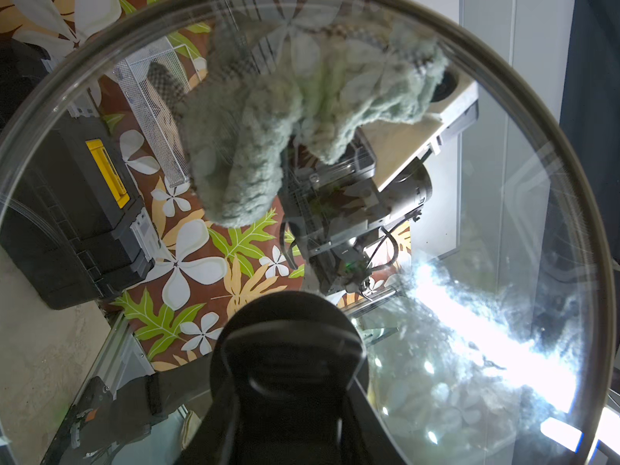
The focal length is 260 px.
pixel [181, 210] or pixel [577, 392] farther away: Pixel [181, 210].
pixel [200, 176] camera depth: 133 millimetres.
pixel [588, 69] to pixel [200, 279] straight line: 2057 millimetres.
distance camera to pixel [588, 69]: 1407 millimetres.
range pixel [181, 210] to pixel [577, 392]: 721 millimetres.
